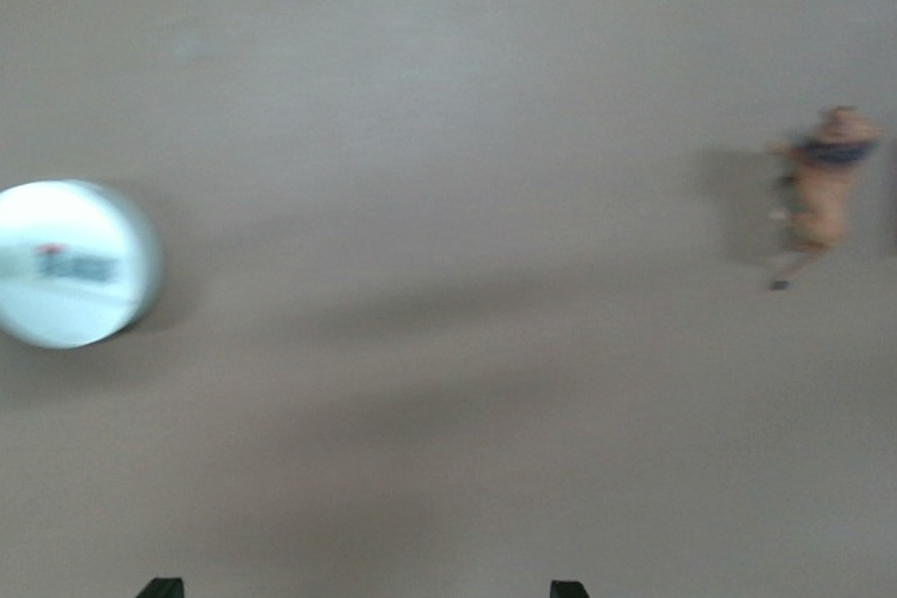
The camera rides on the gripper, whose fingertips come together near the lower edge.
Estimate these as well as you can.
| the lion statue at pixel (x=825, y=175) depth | 41.4 centimeters |
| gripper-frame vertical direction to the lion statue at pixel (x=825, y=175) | up |
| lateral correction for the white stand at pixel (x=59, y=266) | left |
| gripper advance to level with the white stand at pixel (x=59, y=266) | 28.4 centimeters |
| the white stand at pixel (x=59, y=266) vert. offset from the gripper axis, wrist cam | 10.5 centimeters up |
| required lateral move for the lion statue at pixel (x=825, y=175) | right |
